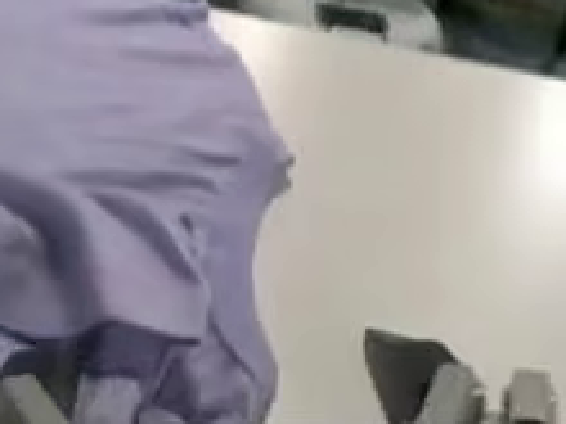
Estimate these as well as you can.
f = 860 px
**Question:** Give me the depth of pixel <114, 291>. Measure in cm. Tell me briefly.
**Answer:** 25.3 centimeters, roughly.

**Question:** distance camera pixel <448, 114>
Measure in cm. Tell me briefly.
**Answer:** Around 44.7 centimeters.

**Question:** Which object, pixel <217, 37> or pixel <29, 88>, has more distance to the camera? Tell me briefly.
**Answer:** Pixel <217, 37>, by depth.

